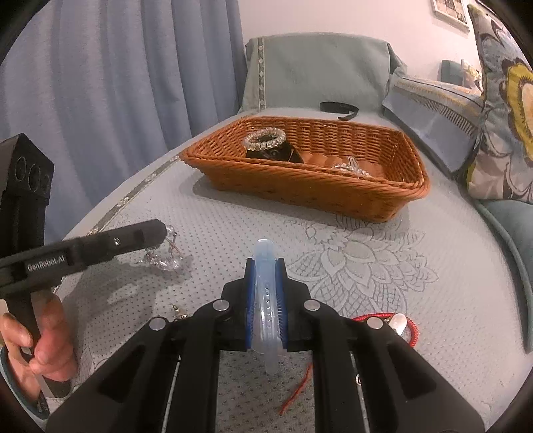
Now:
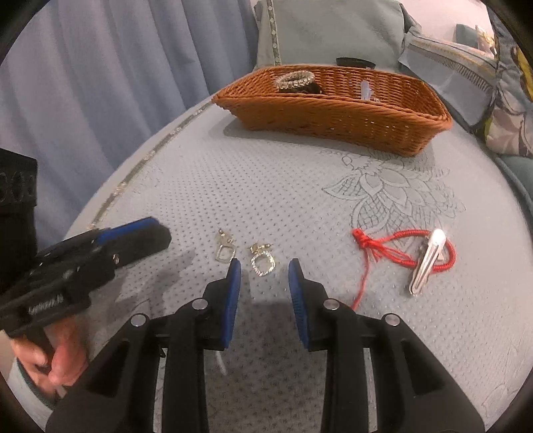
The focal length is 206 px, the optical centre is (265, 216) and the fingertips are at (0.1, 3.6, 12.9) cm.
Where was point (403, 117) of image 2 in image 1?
[372, 189]
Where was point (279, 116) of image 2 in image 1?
[245, 181]
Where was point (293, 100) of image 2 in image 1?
[257, 168]
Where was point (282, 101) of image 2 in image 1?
[247, 168]
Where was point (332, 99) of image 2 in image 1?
[298, 168]
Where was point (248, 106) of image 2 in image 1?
[214, 169]
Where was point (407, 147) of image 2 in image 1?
[378, 214]
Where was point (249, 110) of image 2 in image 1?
[216, 173]
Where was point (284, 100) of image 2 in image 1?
[249, 167]
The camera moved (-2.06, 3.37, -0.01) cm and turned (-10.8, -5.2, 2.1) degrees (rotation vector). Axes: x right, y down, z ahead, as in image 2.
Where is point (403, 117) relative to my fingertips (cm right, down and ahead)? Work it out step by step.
Same point in image 1: (372, 189)
Lens distortion: too large to triangulate
Depth by eye ≈ 13.2 cm
Right of the camera ≈ 11.8 cm
Down from the camera ≈ -8.5 cm
From the fingertips = (right, down, depth) - fingertips = (11.8, -8.5, 13.2) - (0.1, 3.6, 12.9) = (11.7, -12.1, 0.3) cm
Between the fingers? no
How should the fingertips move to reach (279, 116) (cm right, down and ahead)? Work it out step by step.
Same point in image 1: (245, 181)
Lens distortion: too large to triangulate
Depth by eye ≈ 21.8 cm
Right of the camera ≈ 1.6 cm
Down from the camera ≈ -11.5 cm
From the fingertips = (right, down, depth) - fingertips = (1.6, -11.5, 21.8) - (0.1, 3.6, 12.9) = (1.5, -15.1, 8.9) cm
Between the fingers? no
